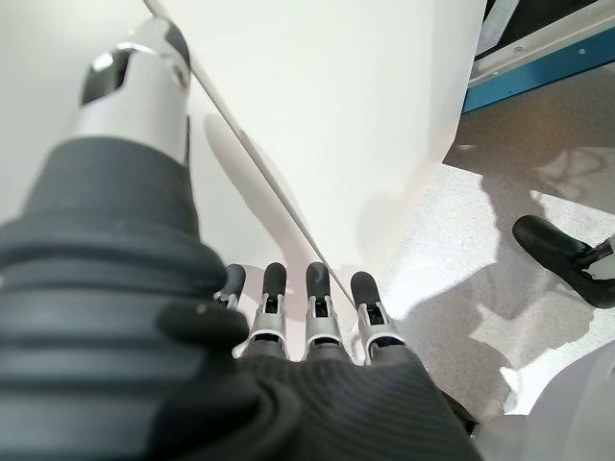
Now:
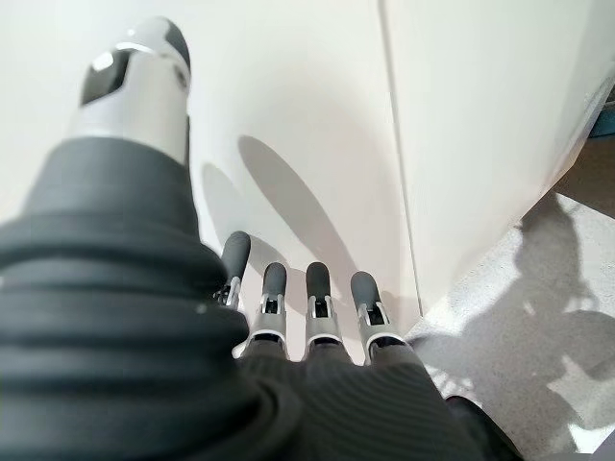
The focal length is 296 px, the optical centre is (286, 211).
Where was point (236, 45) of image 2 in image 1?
out of view
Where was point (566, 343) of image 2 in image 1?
[483, 299]
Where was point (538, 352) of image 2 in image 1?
[463, 314]
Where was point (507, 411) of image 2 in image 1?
[452, 377]
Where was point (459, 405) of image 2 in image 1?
hidden
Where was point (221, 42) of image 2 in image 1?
out of view
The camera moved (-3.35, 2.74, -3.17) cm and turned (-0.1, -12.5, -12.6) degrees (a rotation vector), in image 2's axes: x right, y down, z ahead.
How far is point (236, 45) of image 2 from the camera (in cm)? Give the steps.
Same point in image 1: out of view, so can't triangulate
Depth ≈ 11.7 cm
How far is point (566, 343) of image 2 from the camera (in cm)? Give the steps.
Same point in image 1: (483, 299)
Lens distortion: too large to triangulate
Depth ≈ 47.8 cm
